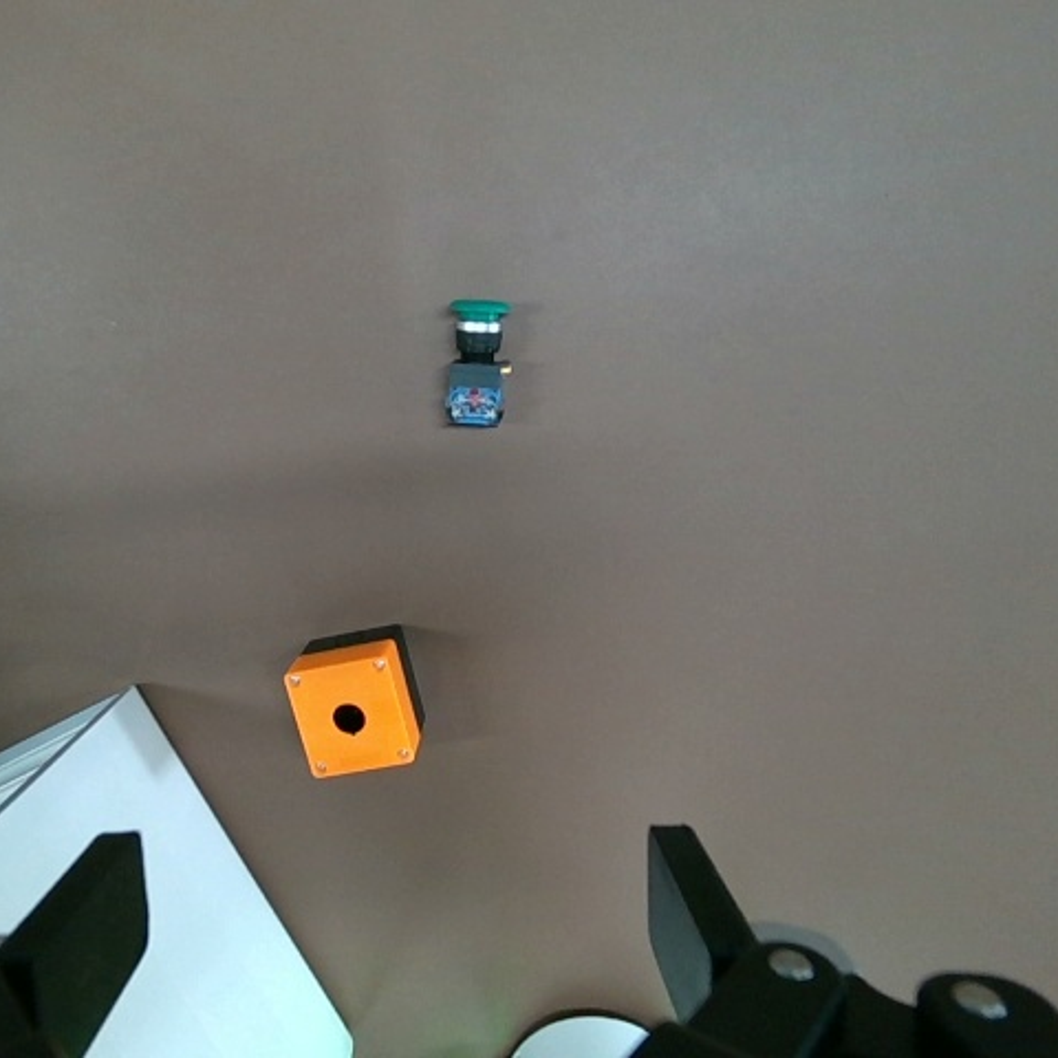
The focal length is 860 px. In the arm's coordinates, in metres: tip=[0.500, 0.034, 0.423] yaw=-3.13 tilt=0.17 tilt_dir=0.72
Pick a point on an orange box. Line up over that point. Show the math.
Orange box: pixel (349, 684)
Where the gripper would land: (513, 479)
Offset right in the image ≈ -0.103 m
Offset up in the image ≈ -0.125 m
Image right, in the arm's axes = (cos(yaw), sin(yaw)) = (cos(-3.13), sin(-3.13)) = (-1.000, -0.012)
Image up, in the arm's axes = (-sin(yaw), cos(yaw)) = (0.012, -1.000)
Move = offset right × image right + offset up × image up = -0.103 × (-1.000, -0.012) + (-0.125) × (0.012, -1.000) = (0.101, 0.126) m
Target = tip + move = (0.500, 0.034) + (0.101, 0.126) = (0.601, 0.160) m
Distance to move = √(0.101² + 0.126²) = 0.161 m
Lined up to begin with (within 0.02 m)? 0.161 ≥ 0.02, so no
